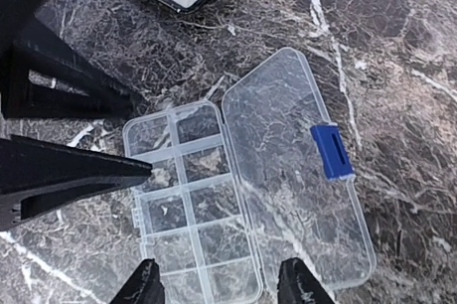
Are both of these false from the camera's view: 'the blue latch is left of the gripper' and 'the gripper is right of the blue latch'?
(a) yes (b) no
=> (a) yes
Measuring x from the photo's centre, increasing to the left, is the blue latch's horizontal error positive or negative?
(a) negative (b) positive
=> (a) negative
